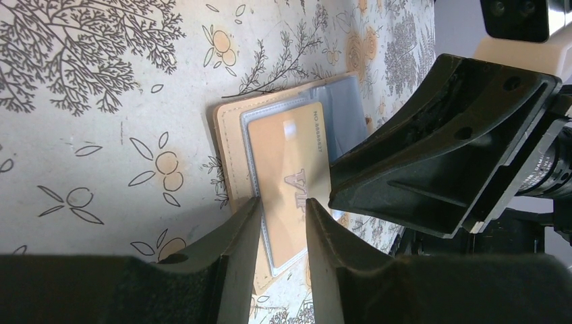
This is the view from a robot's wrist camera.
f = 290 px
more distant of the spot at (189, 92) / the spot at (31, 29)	The spot at (189, 92).
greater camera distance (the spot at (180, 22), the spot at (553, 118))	The spot at (553, 118).
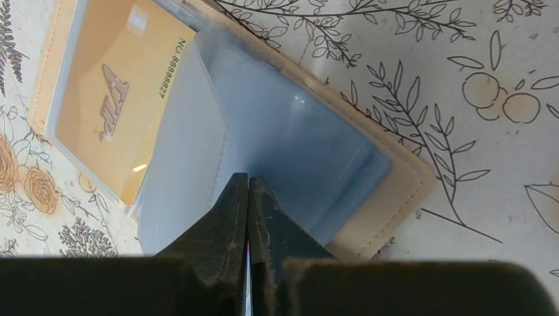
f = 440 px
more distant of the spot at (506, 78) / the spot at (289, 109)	The spot at (289, 109).
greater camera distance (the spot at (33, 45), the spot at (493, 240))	The spot at (33, 45).
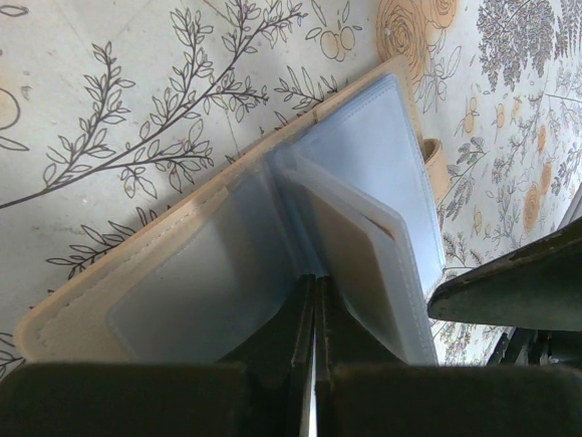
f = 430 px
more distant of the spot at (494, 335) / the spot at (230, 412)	The spot at (494, 335).
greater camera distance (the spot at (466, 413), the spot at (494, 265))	The spot at (494, 265).
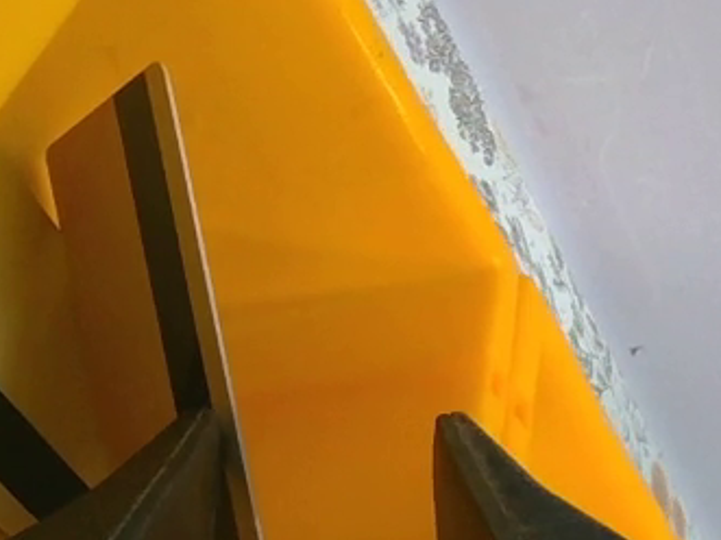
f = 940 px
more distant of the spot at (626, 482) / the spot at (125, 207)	The spot at (626, 482).
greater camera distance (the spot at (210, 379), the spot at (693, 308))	The spot at (693, 308).
